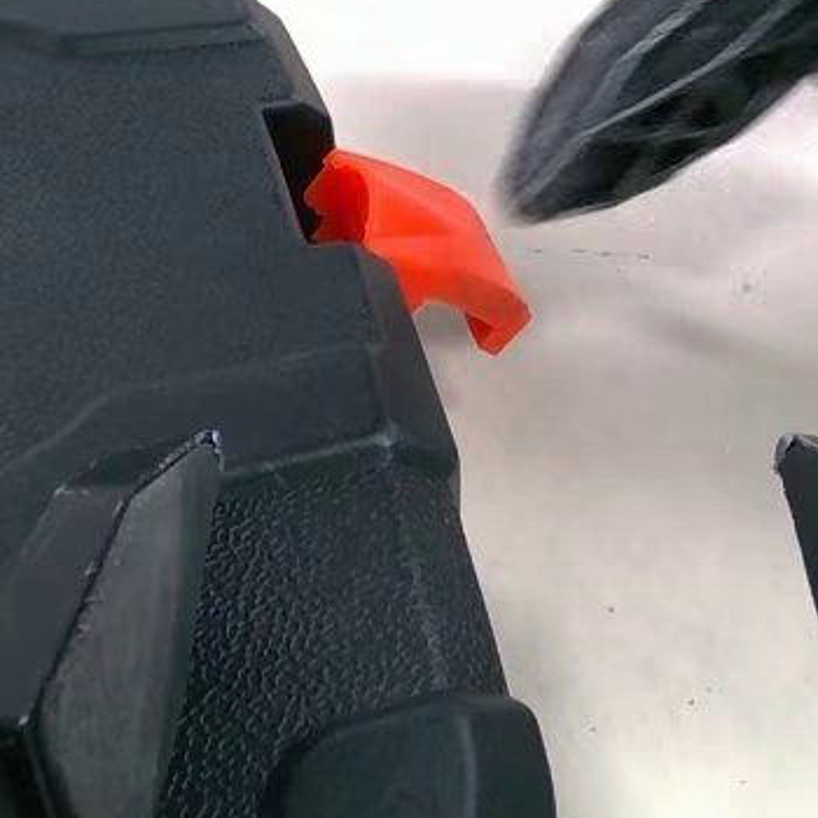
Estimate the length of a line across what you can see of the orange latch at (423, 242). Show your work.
Actual span ≈ 4.7 cm
Edge pixels: (321, 168), (529, 320)
Span in the image = √((529 − 321)² + (320 − 168)²) = 258 px
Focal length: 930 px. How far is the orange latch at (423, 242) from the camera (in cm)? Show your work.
Distance = focal length × actual span / span in the image = 930 × 4.7 / 258 = 16.9 cm
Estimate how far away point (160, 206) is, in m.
0.139
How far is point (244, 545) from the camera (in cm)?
10.7
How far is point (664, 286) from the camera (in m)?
0.213
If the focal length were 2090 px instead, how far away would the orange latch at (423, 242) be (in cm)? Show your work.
Distance = focal length × actual span / span in the image = 2090 × 4.7 / 258 = 38.1 cm
